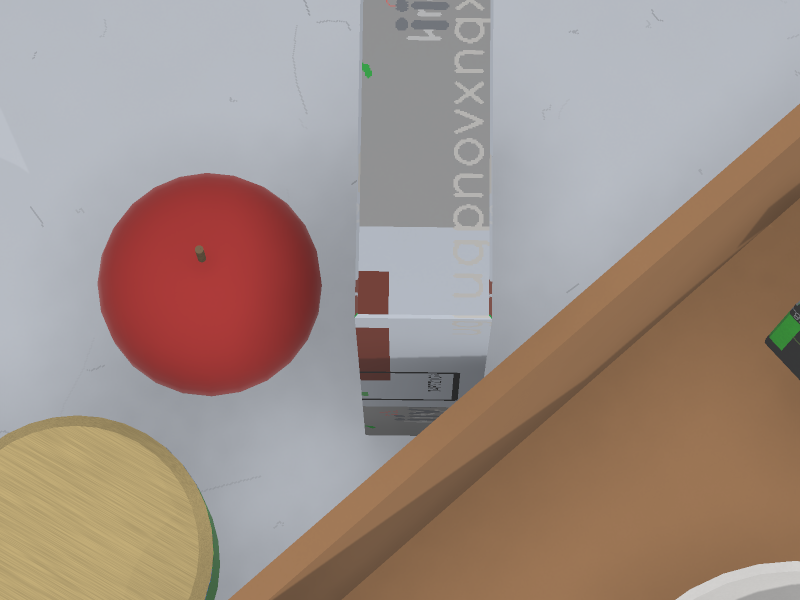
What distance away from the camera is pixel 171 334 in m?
0.735

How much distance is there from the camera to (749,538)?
774mm

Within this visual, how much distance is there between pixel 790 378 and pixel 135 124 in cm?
22.8

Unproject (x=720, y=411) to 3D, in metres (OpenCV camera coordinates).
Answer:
(0.102, 0.035, 0.783)

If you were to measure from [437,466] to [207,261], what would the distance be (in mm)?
102

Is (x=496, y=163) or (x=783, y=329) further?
(x=496, y=163)

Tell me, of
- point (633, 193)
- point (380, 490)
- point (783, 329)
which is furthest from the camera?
point (633, 193)

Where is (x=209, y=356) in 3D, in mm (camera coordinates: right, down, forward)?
(-57, 17, 738)

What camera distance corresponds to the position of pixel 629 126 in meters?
0.809

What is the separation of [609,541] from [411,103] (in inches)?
7.63

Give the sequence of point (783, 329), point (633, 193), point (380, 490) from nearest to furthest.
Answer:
point (380, 490) < point (783, 329) < point (633, 193)

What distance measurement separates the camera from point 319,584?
0.702 metres

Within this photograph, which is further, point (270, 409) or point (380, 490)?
point (270, 409)

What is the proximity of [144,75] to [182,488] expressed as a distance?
0.490 feet

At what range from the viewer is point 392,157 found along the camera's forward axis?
63.8cm

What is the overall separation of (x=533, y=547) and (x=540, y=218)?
10.8cm

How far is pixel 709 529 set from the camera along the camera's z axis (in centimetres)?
77.4

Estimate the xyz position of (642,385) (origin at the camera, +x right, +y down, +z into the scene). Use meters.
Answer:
(0.077, 0.027, 0.785)

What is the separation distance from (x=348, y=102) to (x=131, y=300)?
117 mm

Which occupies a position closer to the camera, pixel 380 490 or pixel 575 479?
pixel 380 490

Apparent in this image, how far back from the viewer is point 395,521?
0.713 m

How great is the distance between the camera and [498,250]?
799mm

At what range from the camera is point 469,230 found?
633 millimetres
